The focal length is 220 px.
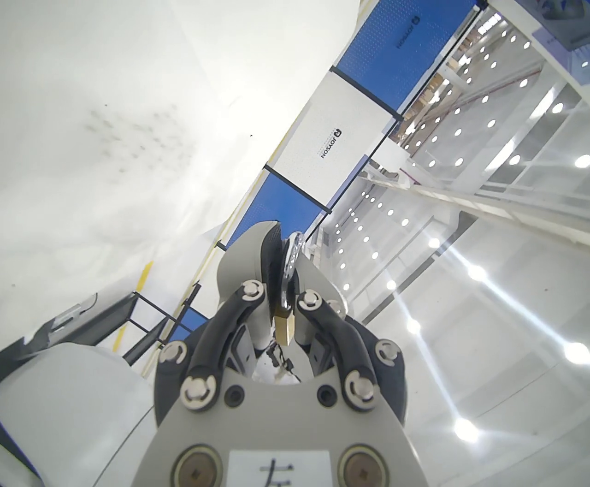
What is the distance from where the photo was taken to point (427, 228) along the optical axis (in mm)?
8526

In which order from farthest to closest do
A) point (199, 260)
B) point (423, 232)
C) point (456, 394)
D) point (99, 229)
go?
point (423, 232)
point (456, 394)
point (199, 260)
point (99, 229)

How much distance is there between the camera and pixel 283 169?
3136mm

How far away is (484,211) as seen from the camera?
289.42 inches

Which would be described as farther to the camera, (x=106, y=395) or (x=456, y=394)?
(x=456, y=394)

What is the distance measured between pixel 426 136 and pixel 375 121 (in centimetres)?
936.8

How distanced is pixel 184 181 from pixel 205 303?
4670 mm

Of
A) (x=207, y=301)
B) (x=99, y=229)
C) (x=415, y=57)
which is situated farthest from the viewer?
(x=207, y=301)

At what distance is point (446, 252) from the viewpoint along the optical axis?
26.722 feet

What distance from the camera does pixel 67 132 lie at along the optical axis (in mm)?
128

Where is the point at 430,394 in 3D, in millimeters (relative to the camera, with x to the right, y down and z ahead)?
(4365, 4590, 6419)

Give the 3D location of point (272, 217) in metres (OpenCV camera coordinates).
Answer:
(-0.233, -0.416, 3.437)

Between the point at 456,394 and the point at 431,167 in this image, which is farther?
the point at 431,167

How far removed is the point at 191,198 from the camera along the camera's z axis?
13.75 inches

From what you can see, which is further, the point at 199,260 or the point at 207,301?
the point at 207,301

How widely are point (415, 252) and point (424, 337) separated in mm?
3062

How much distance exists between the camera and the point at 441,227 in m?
8.31

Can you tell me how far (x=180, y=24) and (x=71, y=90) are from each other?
89 millimetres

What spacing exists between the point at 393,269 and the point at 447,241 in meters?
2.28

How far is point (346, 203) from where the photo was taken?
1075.3cm

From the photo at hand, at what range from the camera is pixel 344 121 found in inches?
106.88

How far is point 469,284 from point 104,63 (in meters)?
9.64

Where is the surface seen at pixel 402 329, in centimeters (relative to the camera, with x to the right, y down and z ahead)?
(413.3, 307.1, 777.4)
